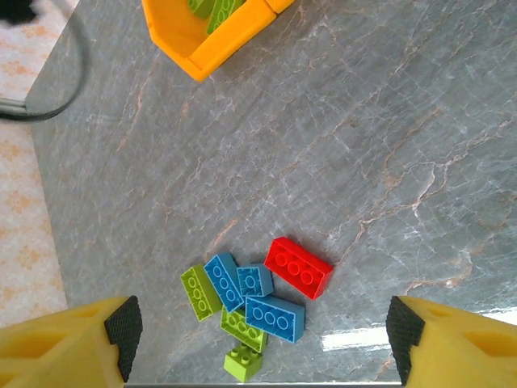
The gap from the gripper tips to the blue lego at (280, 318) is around 25.2 cm.
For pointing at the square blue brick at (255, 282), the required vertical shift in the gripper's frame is down.
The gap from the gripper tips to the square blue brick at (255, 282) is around 25.6 cm.
